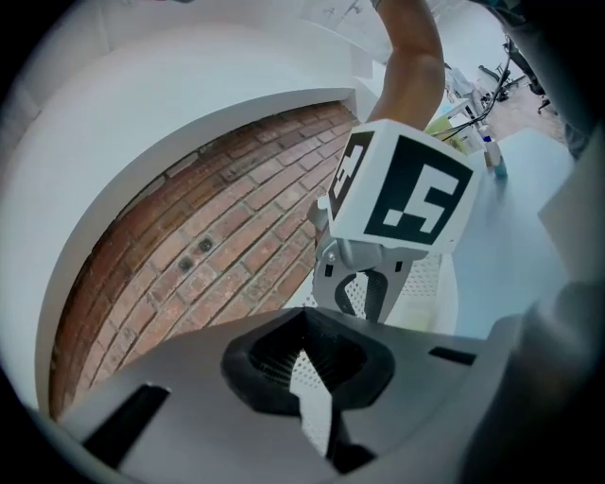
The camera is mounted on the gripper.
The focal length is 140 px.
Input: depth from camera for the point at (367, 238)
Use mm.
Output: It's 91 millimeters away.
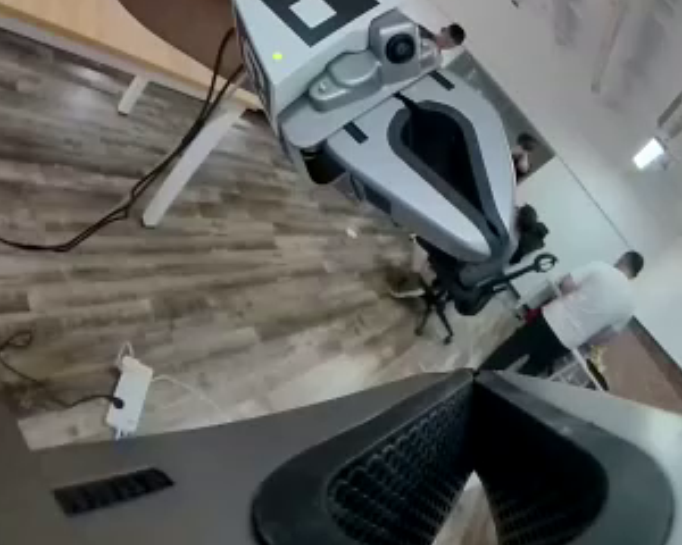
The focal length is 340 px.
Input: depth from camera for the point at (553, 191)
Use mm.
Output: It's 4391 millimeters away.
